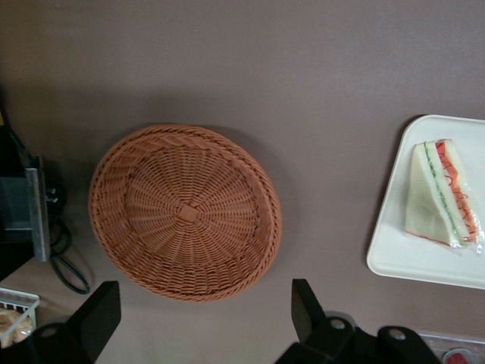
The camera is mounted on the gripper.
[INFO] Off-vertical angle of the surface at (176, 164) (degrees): 88 degrees
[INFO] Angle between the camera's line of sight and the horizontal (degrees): 69 degrees
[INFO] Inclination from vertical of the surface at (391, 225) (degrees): 89 degrees
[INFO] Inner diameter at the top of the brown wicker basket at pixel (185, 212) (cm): 27 centimeters
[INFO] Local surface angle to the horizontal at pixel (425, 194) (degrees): 55 degrees
